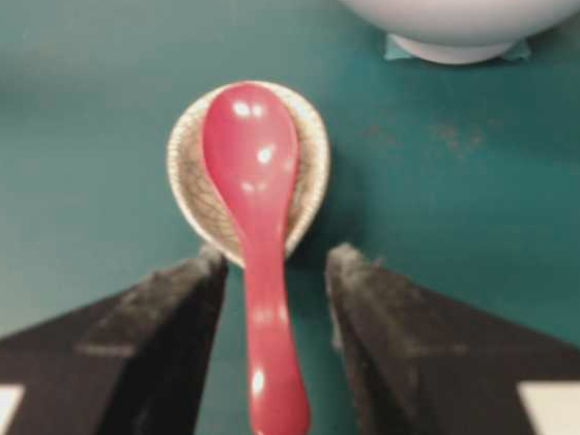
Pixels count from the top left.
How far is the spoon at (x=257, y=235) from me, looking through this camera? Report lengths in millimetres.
237 millimetres.
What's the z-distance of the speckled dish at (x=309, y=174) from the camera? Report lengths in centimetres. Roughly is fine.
26 centimetres.
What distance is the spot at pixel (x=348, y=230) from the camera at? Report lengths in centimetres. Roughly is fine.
27 centimetres.
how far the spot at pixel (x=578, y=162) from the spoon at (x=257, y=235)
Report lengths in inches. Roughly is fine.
6 inches.
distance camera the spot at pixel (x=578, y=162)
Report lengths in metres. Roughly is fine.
0.28 metres.
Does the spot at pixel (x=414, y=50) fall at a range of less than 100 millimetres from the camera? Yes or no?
No.
